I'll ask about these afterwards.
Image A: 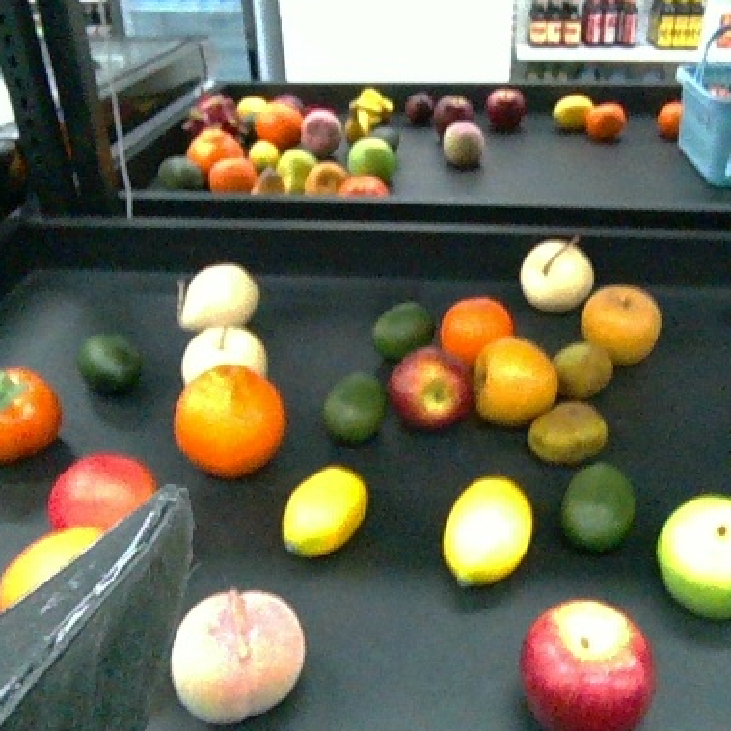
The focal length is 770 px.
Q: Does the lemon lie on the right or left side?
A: right
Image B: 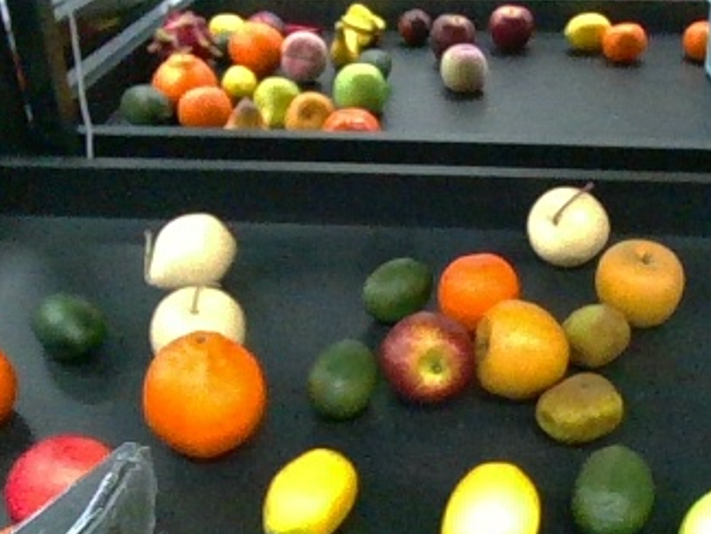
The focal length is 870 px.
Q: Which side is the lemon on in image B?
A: right
